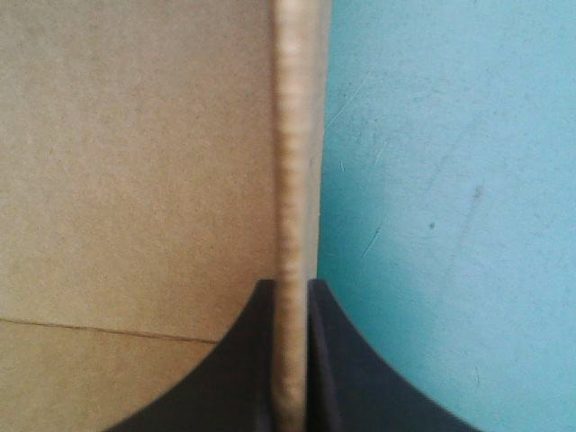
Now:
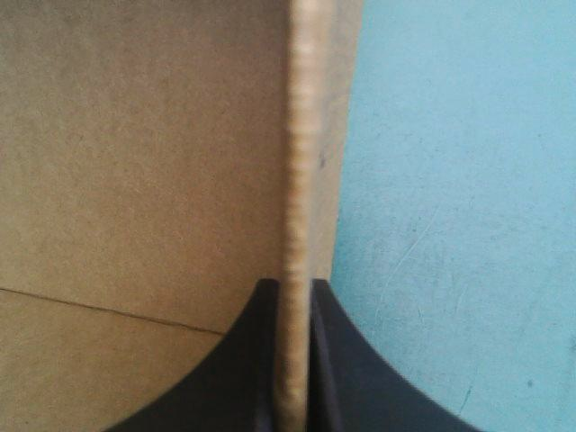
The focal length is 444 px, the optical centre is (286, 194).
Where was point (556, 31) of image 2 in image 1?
out of view
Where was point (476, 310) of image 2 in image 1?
[377, 160]
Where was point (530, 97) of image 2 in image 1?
out of view
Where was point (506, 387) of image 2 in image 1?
[396, 223]
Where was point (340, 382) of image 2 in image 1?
on the gripper
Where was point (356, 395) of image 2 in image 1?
on the gripper
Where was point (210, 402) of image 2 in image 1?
on the gripper
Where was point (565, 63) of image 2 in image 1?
out of view
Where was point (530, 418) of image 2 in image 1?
[415, 248]
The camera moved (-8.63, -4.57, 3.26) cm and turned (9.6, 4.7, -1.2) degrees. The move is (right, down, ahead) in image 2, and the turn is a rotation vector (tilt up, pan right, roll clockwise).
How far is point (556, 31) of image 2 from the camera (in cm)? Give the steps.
Same point in image 1: out of view, so can't triangulate
Depth ≈ 35.6 cm
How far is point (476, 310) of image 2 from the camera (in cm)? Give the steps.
Same point in image 1: (377, 160)
Lens distortion: small
Corrected for the turn = (377, 160) rotated by (-9.6, -4.7, 1.2) degrees = (340, 236)
Disparity in x = 340 − 476 = -136 px
Pixels from centre = 340 − 286 = 54 px
Depth = (focal length × move right − pixels from centre × move ahead) ÷ disparity = (444 × (-8.63) − 54 × 3.26) ÷ (-136) = (-3831.72 − 176.04) ÷ (-136) = -4007.76 ÷ (-136) = 29.5 cm
